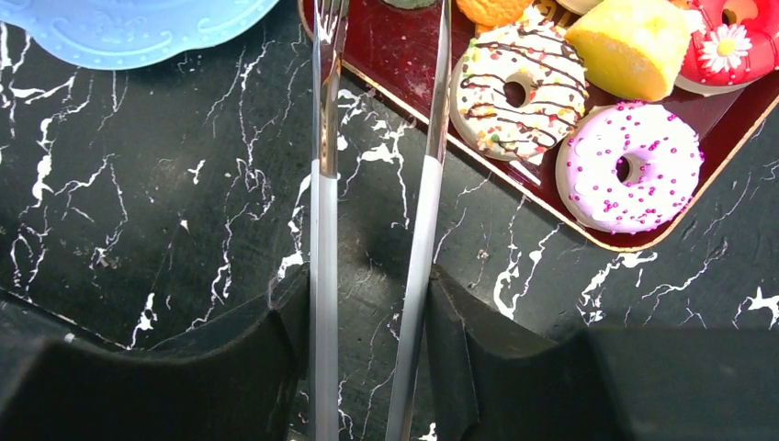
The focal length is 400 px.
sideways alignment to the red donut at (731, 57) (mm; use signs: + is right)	171
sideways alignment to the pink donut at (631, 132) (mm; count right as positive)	128
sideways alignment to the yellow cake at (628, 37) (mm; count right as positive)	113
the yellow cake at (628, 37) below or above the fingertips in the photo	above
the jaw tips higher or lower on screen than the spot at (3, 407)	higher
